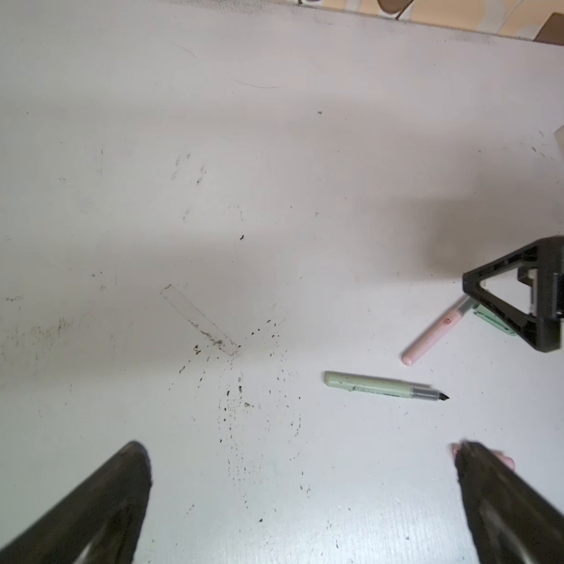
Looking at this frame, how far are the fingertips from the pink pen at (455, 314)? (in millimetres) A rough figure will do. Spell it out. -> two hundred ninety-six millimetres
